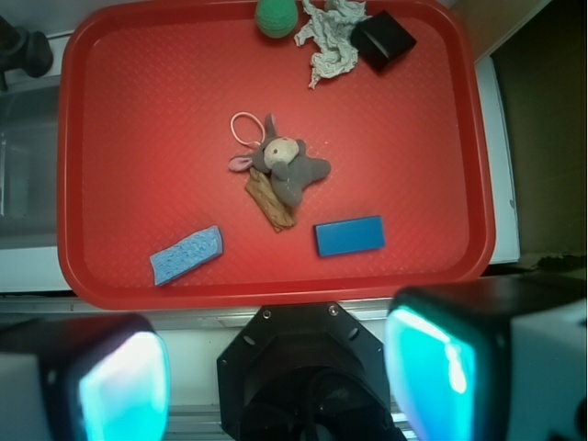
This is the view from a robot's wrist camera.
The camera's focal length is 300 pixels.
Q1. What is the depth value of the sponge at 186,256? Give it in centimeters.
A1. 26.9 centimeters

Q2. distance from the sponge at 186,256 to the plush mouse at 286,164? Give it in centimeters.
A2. 11.9 centimeters

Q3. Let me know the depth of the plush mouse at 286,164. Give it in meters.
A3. 0.264 meters

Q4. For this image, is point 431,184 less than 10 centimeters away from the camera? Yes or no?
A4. no

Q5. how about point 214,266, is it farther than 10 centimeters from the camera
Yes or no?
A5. yes

